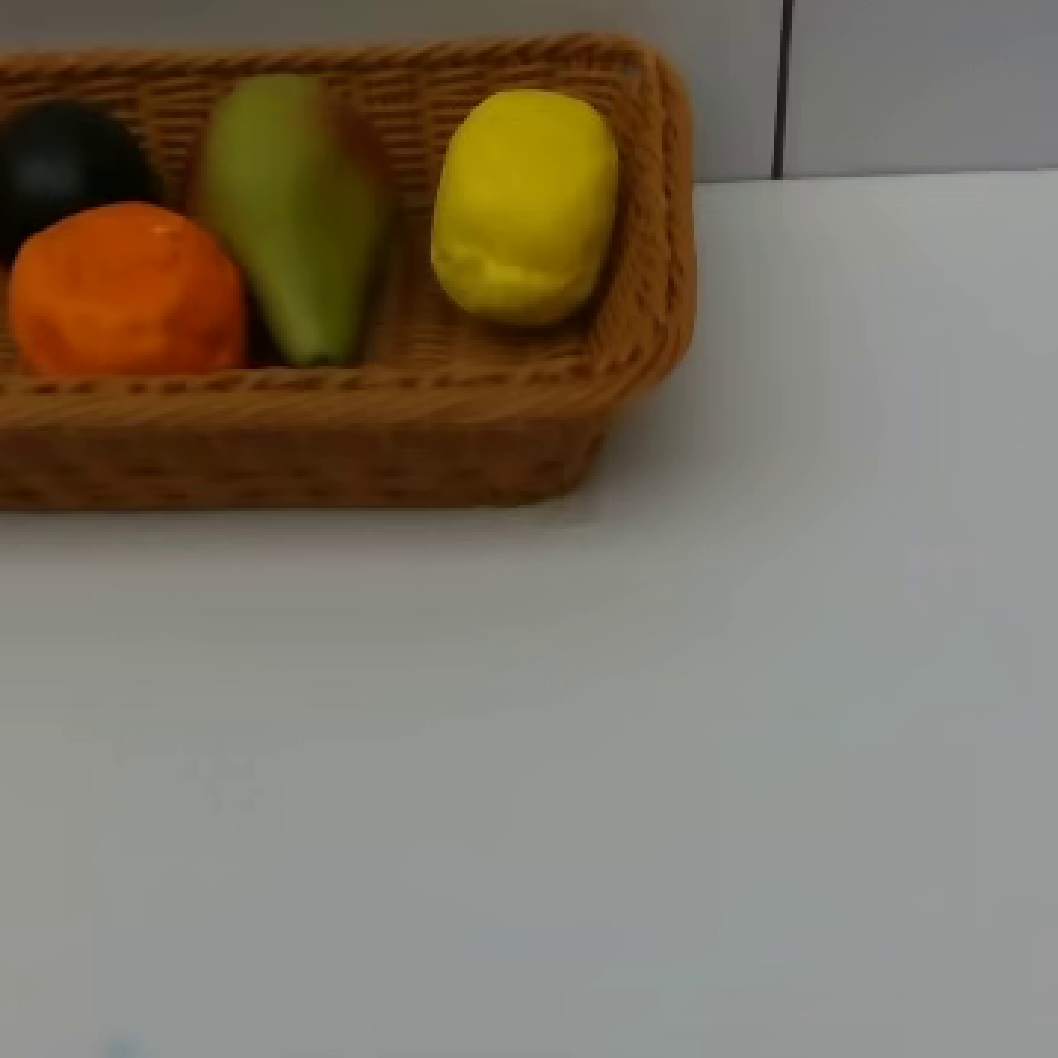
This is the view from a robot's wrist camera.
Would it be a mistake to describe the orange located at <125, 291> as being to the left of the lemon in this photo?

no

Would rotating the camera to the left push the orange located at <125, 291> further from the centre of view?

no

